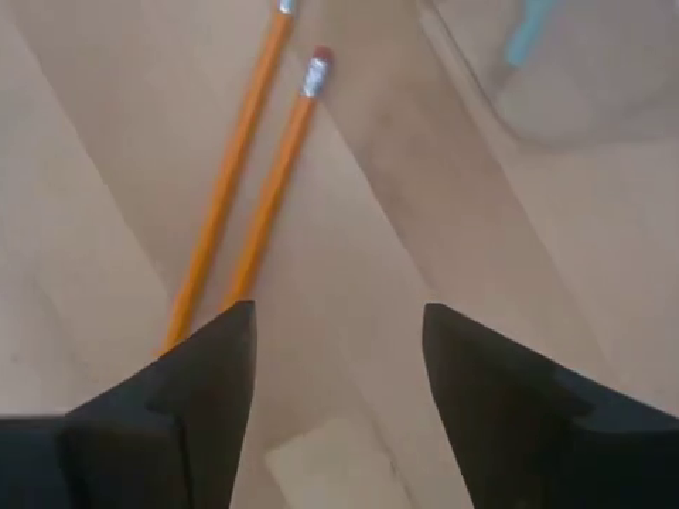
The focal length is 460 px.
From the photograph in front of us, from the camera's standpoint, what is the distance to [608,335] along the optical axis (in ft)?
0.61

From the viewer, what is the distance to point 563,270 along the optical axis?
7.31 inches

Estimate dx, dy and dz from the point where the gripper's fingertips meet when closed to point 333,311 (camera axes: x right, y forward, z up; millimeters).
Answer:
(-4, 73, -4)

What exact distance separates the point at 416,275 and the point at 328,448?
7.9cm

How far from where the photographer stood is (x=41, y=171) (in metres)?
0.18

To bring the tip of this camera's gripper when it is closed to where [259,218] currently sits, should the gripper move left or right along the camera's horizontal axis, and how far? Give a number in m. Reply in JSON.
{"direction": "left", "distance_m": 0.033}

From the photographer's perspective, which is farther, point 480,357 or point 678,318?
point 678,318

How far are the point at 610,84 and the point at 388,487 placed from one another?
180 mm

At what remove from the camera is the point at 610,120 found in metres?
0.18

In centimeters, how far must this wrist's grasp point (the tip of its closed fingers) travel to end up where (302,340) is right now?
7.7

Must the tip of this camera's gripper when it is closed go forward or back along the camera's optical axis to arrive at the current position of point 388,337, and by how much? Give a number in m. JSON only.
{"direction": "forward", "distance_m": 0.075}

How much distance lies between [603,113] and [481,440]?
0.15m

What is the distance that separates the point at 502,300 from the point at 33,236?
0.629 feet

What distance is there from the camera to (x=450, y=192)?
0.18m

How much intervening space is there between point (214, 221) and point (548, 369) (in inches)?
5.31

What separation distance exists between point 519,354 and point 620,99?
0.492 feet

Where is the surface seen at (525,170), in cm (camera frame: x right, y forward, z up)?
(7.1, 18.4, 3.3)

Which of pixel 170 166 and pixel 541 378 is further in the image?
pixel 170 166

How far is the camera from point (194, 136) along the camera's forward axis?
179mm

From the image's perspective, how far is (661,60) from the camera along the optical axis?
0.603 ft

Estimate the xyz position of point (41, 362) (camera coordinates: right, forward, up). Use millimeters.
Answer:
(-124, 180, -45)

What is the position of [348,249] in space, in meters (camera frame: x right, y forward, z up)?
(0.003, 0.182, 0.002)

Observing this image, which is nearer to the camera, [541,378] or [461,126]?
[541,378]

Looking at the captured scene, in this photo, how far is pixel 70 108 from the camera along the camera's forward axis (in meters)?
0.18

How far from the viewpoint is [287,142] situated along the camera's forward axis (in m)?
0.18
